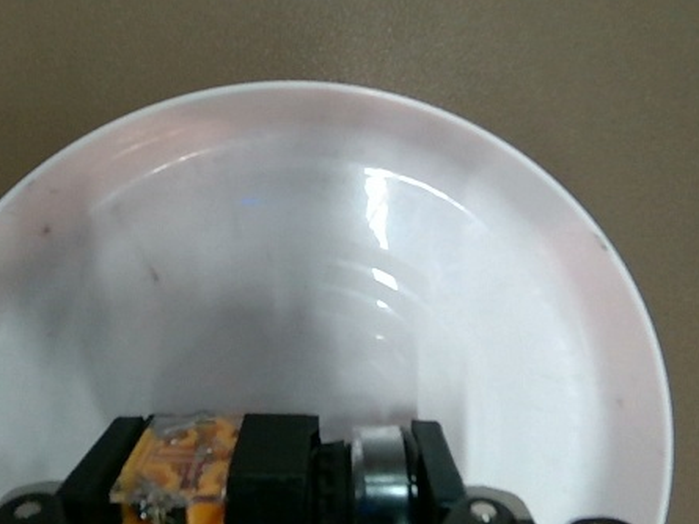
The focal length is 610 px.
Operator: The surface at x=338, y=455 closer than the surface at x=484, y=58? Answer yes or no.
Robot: yes
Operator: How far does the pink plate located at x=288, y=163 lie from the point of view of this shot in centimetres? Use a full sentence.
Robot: The camera depth at the pink plate located at x=288, y=163 is 14.8 cm.
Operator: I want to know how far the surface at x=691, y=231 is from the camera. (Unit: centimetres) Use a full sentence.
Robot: From where the picture was taken, the surface at x=691, y=231 is about 16.9 cm away.
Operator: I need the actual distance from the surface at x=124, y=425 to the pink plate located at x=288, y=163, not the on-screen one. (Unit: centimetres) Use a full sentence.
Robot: Measured point to point, the surface at x=124, y=425 and the pink plate located at x=288, y=163 are 7.5 cm apart.
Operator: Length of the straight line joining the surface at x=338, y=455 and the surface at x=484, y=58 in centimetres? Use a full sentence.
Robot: Going straight from the surface at x=338, y=455 to the surface at x=484, y=58 covers 10.4 cm.
